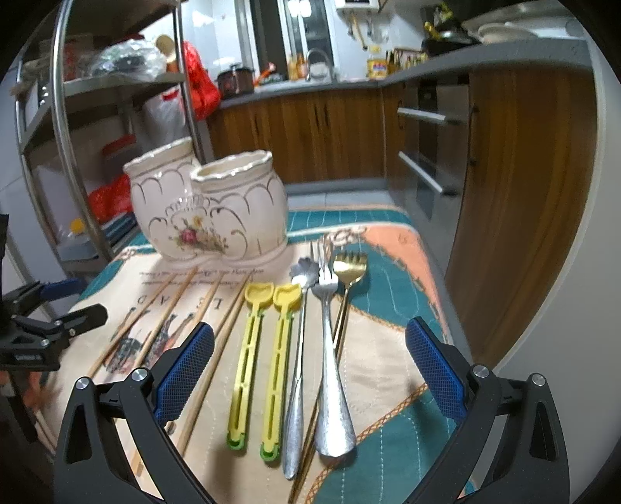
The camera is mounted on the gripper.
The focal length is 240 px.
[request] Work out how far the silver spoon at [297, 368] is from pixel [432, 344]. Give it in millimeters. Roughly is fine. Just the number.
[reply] 87
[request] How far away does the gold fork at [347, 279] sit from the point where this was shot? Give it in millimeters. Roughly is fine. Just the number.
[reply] 182
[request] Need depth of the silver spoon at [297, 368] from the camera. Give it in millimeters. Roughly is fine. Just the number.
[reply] 138
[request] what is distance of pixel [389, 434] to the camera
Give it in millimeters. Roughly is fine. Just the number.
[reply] 94
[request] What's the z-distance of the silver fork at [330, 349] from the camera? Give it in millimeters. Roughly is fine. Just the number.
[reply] 143
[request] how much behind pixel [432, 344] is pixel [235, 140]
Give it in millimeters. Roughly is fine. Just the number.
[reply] 1383
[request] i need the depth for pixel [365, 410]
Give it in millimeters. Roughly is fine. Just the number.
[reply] 109
